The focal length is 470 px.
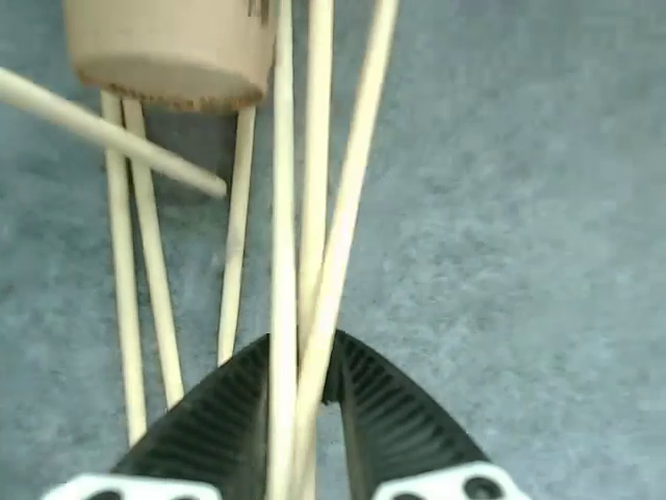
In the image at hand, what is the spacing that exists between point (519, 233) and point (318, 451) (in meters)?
0.11

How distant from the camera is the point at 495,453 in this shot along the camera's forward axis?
0.581 feet

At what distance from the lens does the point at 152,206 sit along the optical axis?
15.7 cm

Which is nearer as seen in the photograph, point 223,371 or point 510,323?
point 223,371

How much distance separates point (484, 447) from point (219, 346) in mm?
105

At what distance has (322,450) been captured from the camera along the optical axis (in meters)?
0.17

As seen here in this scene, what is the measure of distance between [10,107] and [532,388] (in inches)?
8.24

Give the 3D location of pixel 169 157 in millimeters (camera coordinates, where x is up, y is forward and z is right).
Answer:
(28, 144, -54)

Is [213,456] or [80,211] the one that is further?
[80,211]

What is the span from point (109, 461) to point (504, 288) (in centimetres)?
15.1

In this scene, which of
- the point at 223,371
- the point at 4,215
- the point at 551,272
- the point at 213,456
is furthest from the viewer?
the point at 551,272

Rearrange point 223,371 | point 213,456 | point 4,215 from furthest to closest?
point 4,215, point 223,371, point 213,456

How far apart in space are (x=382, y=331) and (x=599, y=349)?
88mm

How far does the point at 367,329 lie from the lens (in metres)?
0.17

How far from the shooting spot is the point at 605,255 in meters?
0.19

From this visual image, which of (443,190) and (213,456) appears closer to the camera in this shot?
(213,456)

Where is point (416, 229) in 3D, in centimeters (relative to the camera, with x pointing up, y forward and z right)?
(0.8, 17.5, 2.7)

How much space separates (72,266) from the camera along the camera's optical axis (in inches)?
6.11

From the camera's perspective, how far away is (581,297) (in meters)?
0.19

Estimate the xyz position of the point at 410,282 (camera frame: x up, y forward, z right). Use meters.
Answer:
(-0.012, 0.174, 0.024)

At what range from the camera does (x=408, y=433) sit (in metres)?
0.09

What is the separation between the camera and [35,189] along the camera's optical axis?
0.15 m
